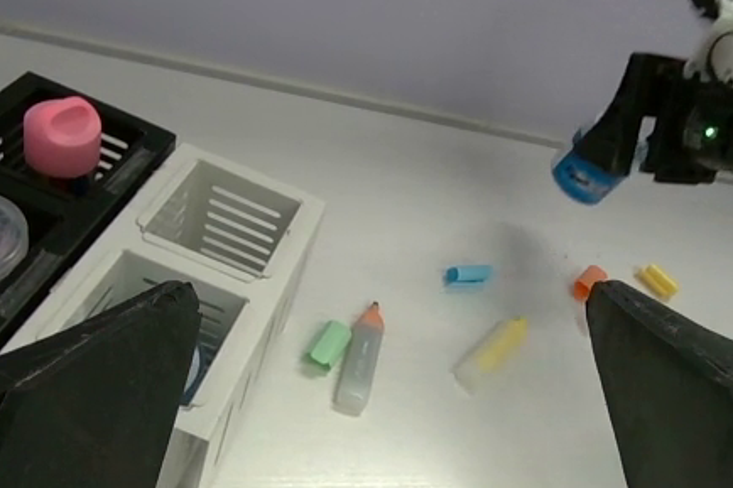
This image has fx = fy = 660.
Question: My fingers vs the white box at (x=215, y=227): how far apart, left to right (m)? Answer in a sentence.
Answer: It comes to 0.138 m left.

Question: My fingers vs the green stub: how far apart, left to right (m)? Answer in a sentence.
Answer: It comes to 0.058 m left.

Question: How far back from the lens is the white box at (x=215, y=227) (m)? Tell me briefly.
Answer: Approximately 0.473 m.

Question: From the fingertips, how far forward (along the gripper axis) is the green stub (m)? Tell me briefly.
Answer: 0.175 m ahead.

